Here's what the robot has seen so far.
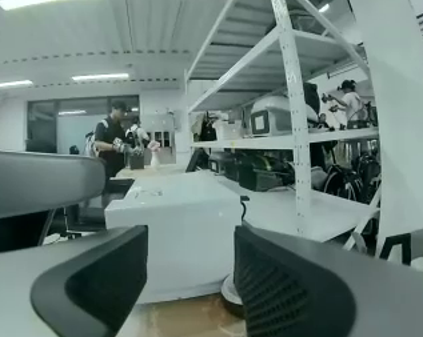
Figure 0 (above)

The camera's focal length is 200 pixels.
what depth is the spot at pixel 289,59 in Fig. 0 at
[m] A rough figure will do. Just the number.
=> 0.6
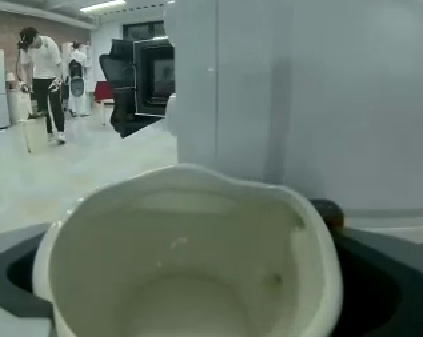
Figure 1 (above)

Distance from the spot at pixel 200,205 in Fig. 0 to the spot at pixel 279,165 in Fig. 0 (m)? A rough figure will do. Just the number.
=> 1.2
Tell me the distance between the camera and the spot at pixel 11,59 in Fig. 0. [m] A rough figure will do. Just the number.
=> 2.4
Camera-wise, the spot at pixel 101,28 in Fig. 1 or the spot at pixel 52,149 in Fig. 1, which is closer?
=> spot at pixel 52,149 in Fig. 1
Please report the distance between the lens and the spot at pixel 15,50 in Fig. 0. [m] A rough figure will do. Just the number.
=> 2.2
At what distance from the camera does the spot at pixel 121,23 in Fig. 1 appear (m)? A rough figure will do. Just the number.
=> 4.1
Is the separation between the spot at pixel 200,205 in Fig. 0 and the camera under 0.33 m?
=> No.
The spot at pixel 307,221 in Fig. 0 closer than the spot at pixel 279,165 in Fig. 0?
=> Yes.
